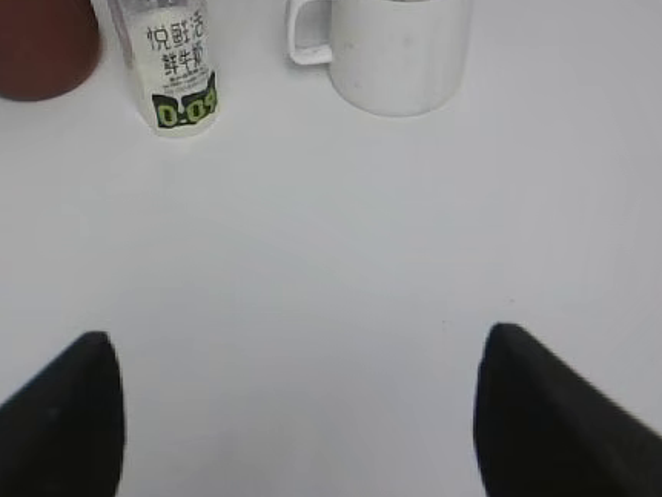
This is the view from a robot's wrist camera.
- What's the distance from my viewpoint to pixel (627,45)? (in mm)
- 517 mm
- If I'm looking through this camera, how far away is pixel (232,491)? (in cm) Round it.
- 34 cm
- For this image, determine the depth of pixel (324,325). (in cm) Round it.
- 39 cm
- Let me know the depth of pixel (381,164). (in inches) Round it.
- 18 in
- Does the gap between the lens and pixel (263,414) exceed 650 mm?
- no
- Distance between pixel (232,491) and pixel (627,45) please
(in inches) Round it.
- 15 in
